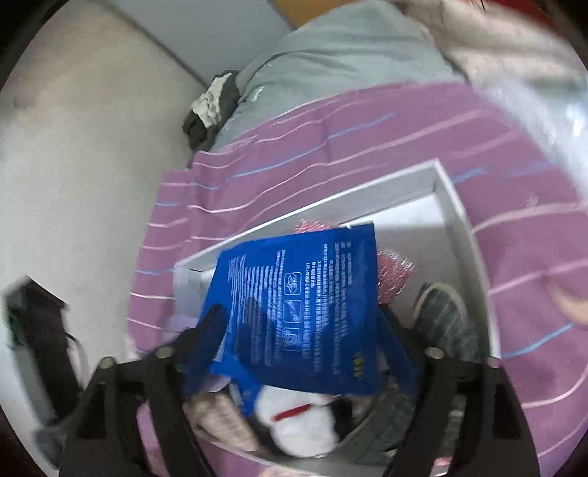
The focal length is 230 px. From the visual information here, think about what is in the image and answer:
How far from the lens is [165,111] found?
54.1cm

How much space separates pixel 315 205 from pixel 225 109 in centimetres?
58.3

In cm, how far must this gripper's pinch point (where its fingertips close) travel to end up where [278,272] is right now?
2.7

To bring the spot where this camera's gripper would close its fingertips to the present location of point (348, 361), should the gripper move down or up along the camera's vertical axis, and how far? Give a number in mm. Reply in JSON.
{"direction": "down", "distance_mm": 24}

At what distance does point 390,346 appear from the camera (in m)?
0.09

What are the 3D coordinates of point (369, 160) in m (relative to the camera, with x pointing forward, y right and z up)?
(0.200, 0.068, 0.083)

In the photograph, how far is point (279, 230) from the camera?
0.18 meters

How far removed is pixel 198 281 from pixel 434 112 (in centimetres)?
33.1

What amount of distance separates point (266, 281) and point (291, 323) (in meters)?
0.03

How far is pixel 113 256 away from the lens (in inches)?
14.71

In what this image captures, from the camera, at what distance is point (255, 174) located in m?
0.28

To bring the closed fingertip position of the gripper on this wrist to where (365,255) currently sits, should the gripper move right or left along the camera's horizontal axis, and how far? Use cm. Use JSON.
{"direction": "right", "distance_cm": 3.6}

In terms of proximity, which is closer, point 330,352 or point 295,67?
point 330,352

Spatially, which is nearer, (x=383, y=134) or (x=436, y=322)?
(x=436, y=322)

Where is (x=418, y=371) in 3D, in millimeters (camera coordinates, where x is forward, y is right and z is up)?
(60, 40, -42)

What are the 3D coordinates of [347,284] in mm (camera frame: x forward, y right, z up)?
(120, 27, -20)

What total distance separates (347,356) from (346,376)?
0.01m

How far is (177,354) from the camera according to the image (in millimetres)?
67

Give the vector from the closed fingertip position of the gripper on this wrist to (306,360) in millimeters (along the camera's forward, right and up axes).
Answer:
(-13, 3, -28)

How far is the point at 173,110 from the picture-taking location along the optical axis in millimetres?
572

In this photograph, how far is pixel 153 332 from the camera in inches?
9.92

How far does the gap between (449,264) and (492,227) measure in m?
0.04

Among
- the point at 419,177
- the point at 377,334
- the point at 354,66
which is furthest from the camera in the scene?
the point at 354,66

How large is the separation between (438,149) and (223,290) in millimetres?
219

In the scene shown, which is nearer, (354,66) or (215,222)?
(215,222)

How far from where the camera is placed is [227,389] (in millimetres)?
158

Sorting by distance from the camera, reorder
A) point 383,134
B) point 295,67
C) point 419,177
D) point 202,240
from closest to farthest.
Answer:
point 419,177
point 383,134
point 202,240
point 295,67
